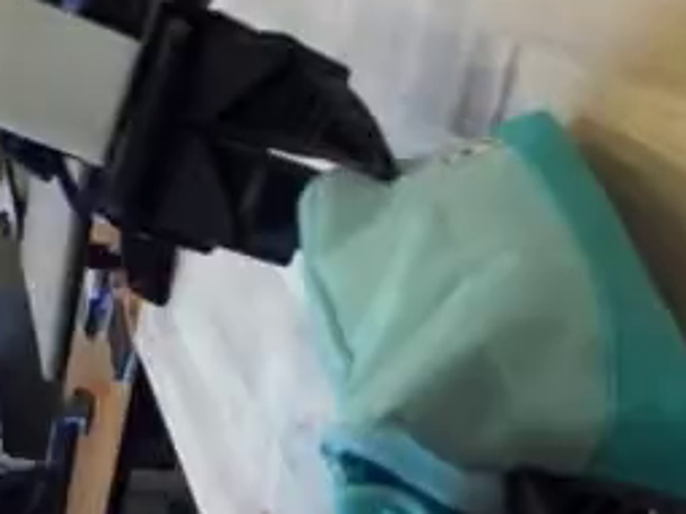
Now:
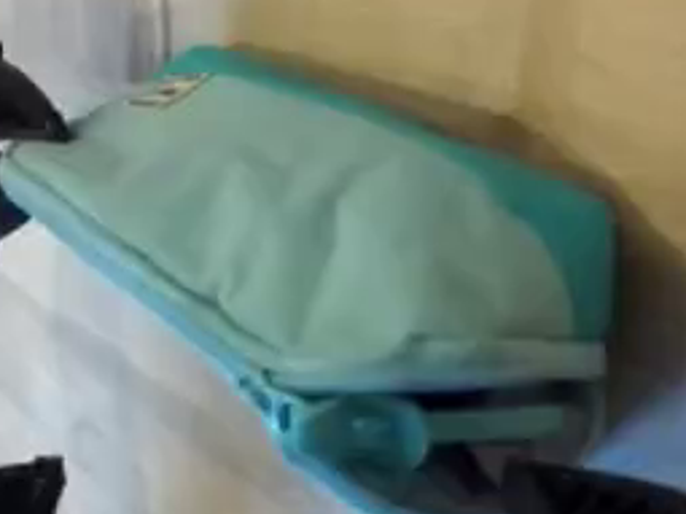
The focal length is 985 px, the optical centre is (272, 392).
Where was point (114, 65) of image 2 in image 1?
[439, 109]
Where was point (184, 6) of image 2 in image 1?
[527, 78]
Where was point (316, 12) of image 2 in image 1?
[667, 133]
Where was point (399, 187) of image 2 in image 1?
moved
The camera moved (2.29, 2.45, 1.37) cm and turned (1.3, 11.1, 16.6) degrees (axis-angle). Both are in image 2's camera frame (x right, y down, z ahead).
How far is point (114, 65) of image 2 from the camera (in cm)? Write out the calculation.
In image 1: (439, 109)
Lens distortion: small
Without the rotation = (439, 109) rotated by (-1.3, -11.1, -16.6) degrees = (166, 126)
Disparity in y = 126 - 65 = 61 px
Pixels from centre = 126 - 392 = -266 px
Depth = (focal length × move down - pixels from centre × move ahead) / disparity = (985 × 2.45 - (-266) × 1.37) / 61 = (2413.25 - (-364.42)) / 61 = 2777.67 / 61 = 45.5 cm
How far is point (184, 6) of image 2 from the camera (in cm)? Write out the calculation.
In image 1: (527, 78)
Lens distortion: small
Without the rotation = (527, 78) rotated by (-1.3, -11.1, -16.6) degrees = (239, 78)
Disparity in y = 78 - 6 = 72 px
Pixels from centre = 78 - 392 = -314 px
Depth = (focal length × move down - pixels from centre × move ahead) / disparity = (985 × 2.45 - (-314) × 1.37) / 72 = (2413.25 - (-430.18)) / 72 = 2843.43 / 72 = 39.5 cm
